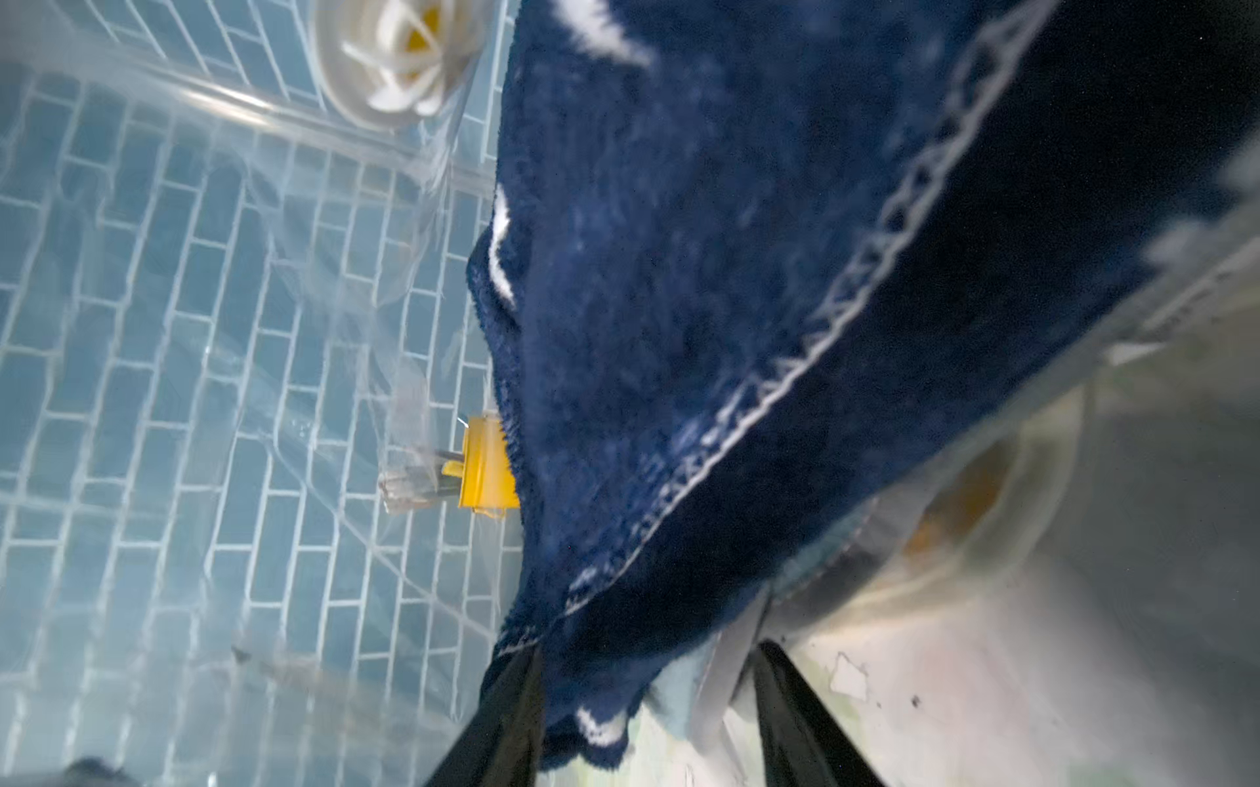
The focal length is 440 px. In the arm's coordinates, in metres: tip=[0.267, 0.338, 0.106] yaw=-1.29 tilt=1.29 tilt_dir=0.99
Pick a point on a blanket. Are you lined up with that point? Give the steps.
Blanket: at (751, 272)
Going straight down, the gripper lands at: (923, 638)
Error right in the picture ≈ 0.059 m (as if seen from straight overhead; perspective puts the point's pixel left of the landing spot)
Error up in the picture ≈ 0.050 m
Picture right, in the arm's axes = (cos(yaw), sin(yaw)) = (cos(-1.29), sin(-1.29)) = (0.277, -0.961)
Picture up, in the arm's axes = (-sin(yaw), cos(yaw)) = (0.961, 0.277)
Move = error right × picture right + error up × picture up = 0.059 × (0.277, -0.961) + 0.050 × (0.961, 0.277) = (0.064, -0.043) m
Goal = tip + move = (0.267, 0.338) + (0.064, -0.043) = (0.331, 0.295) m
Distance to move = √(0.064² + (-0.043)²) = 0.077 m
Lined up (within 0.02 m)? 0.077 ≥ 0.02, so no
